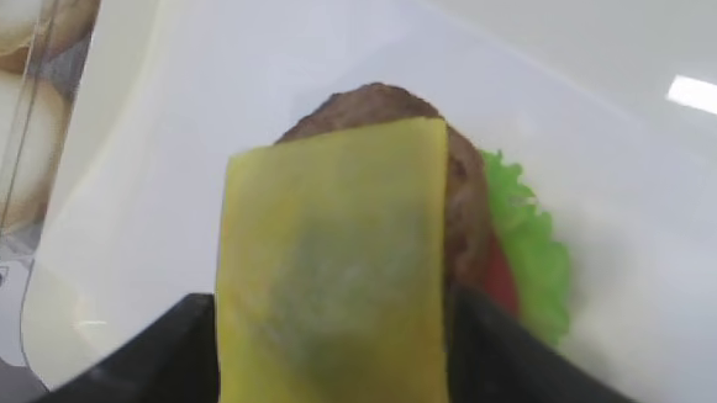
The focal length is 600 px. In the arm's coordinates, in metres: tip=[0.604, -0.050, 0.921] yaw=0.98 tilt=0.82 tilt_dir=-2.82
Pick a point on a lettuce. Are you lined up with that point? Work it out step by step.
Lettuce: pixel (542, 259)
Spot straight below the gripper: (423, 326)
Offset right in the picture ≈ 0.021 m
Offset up in the picture ≈ 0.017 m
Picture right, in the arm's axes = (cos(yaw), sin(yaw)) = (cos(0.98), sin(0.98)) = (0.557, 0.830)
Picture up, in the arm's axes = (-sin(yaw), cos(yaw)) = (-0.830, 0.557)
Move = offset right × picture right + offset up × picture up = 0.021 × (0.557, 0.830) + 0.017 × (-0.830, 0.557) = (-0.002, 0.027) m
Target = tip + move = (0.604, -0.050) + (-0.002, 0.027) = (0.602, -0.023) m
Length of the move = √((-0.002)² + 0.027²) = 0.027 m
Lined up (within 0.02 m)? 0.027 ≥ 0.02, so no
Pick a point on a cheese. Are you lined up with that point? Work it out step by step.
Cheese: pixel (332, 296)
Spot straight below the gripper: (423, 326)
Offset right in the picture ≈ -0.027 m
Offset up in the picture ≈ 0.006 m
Picture right, in the arm's axes = (cos(yaw), sin(yaw)) = (cos(0.98), sin(0.98)) = (0.557, 0.830)
Picture up, in the arm's axes = (-sin(yaw), cos(yaw)) = (-0.830, 0.557)
Move = offset right × picture right + offset up × picture up = -0.027 × (0.557, 0.830) + 0.006 × (-0.830, 0.557) = (-0.020, -0.019) m
Target = tip + move = (0.604, -0.050) + (-0.020, -0.019) = (0.584, -0.069) m
Length of the move = √((-0.020)² + (-0.019)²) = 0.028 m
Lined up (within 0.02 m)? 0.028 ≥ 0.02, so no
